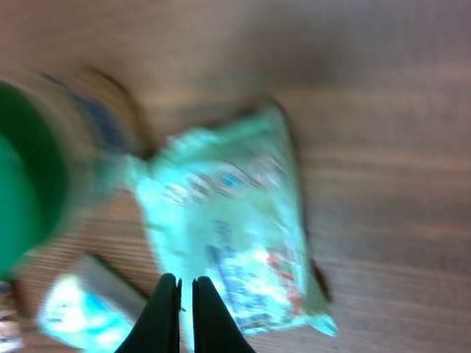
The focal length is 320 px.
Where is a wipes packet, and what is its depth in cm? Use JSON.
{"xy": [215, 187], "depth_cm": 13.7}
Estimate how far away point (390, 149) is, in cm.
13.6
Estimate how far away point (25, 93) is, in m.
0.10
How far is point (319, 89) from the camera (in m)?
0.14
